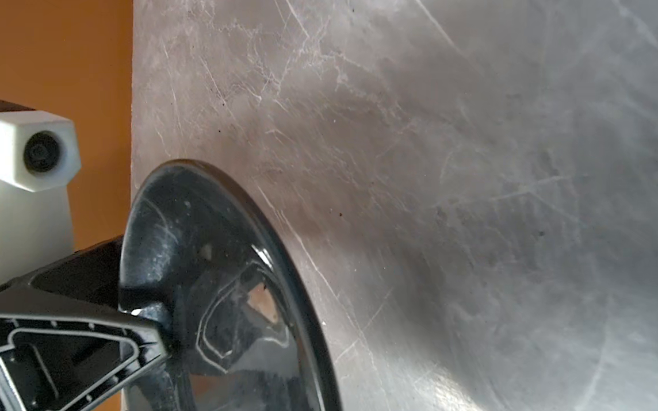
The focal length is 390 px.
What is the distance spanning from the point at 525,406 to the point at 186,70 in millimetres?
452

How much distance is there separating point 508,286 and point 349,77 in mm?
146

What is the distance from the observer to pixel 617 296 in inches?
5.01

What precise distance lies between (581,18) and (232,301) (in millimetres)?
156

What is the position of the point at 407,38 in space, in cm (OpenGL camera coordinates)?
(4.1, 8.0, -20.5)

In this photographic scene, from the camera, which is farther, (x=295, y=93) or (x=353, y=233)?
(x=295, y=93)

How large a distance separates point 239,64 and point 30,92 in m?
0.44

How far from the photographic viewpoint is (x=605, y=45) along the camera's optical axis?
0.13m

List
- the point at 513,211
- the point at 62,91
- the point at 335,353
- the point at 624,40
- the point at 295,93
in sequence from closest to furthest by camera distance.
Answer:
the point at 624,40
the point at 513,211
the point at 335,353
the point at 295,93
the point at 62,91

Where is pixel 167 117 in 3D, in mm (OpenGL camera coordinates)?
(-205, 103, -513)

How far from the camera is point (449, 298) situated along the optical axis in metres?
0.18

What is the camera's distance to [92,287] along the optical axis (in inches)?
8.51

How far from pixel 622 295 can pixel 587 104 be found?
2.51 inches

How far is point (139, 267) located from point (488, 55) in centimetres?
17.1

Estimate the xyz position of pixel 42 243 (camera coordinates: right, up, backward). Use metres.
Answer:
(-0.153, -0.020, -0.213)

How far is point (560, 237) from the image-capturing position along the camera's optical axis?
14.2cm

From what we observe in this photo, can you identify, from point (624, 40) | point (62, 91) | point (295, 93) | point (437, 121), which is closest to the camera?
point (624, 40)

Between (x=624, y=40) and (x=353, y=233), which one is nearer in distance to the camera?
(x=624, y=40)

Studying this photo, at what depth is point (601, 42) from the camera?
0.14 meters

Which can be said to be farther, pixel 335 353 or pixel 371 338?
pixel 335 353

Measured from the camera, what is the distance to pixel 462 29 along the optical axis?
17.9 centimetres

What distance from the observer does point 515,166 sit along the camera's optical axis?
0.16 m

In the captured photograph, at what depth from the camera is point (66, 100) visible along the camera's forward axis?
24.70 inches
